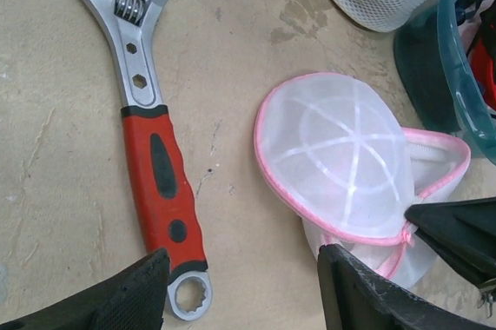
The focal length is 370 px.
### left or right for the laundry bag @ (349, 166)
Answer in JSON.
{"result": "right"}

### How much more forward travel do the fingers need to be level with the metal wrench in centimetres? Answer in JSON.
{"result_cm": 15.6}

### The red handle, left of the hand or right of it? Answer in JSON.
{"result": "left"}

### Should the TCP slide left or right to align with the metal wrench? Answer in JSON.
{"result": "left"}

